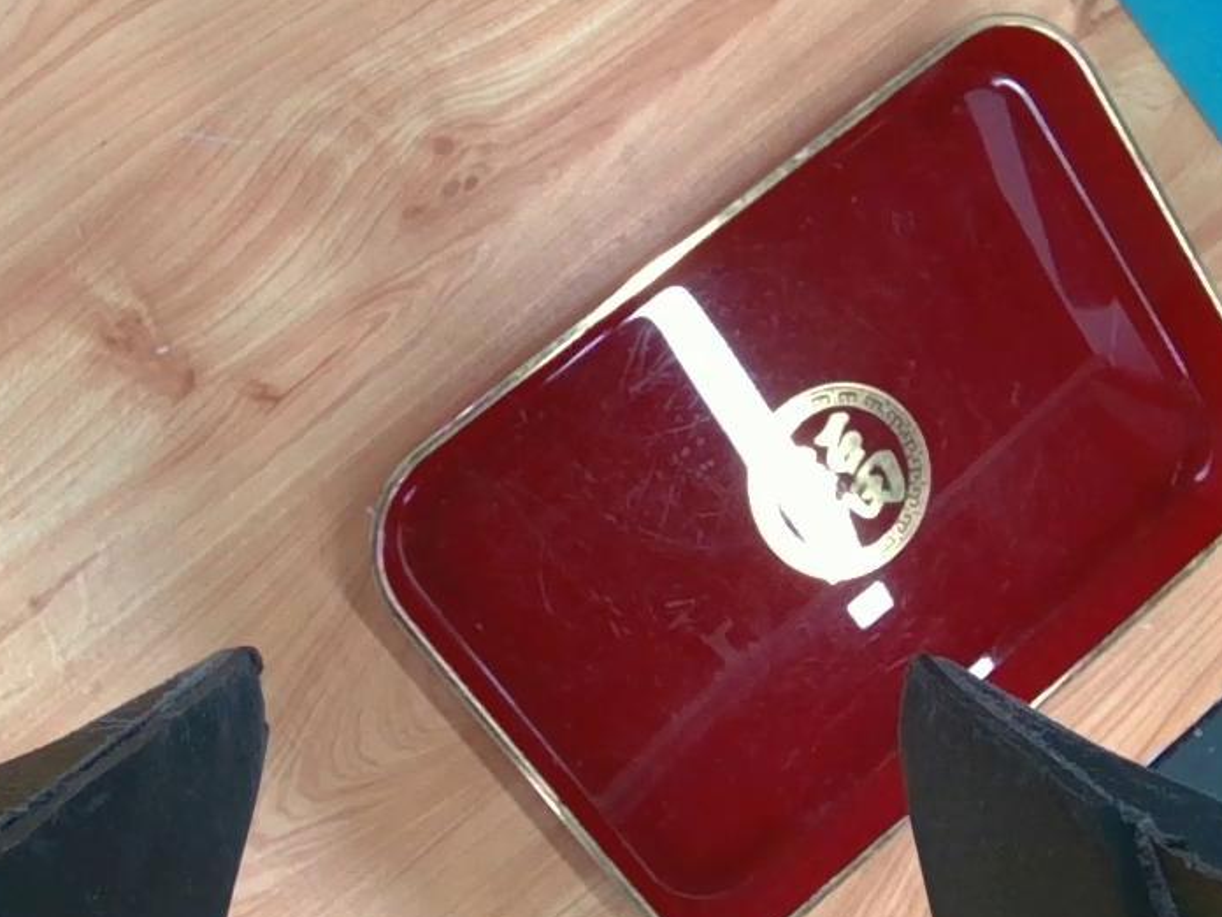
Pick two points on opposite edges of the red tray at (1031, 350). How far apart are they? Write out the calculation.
Physical size ≈ 24.0 cm
Opposite edges: (514, 757), (1180, 230)
Size in pixels = √((1180 - 514)² + (757 - 230)²) = 849 px
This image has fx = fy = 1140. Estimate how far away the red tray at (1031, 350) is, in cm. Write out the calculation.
Distance from the camera = focal length · physical size / size in pixels = 1140 · 24.0 / 849 = 32.2 cm
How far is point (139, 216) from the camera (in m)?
0.277
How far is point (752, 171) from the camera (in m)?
0.312
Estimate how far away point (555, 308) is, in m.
0.303
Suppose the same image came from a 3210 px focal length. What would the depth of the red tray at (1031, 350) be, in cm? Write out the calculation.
Distance from the camera = focal length · physical size / size in pixels = 3210 · 24.0 / 849 = 90.7 cm
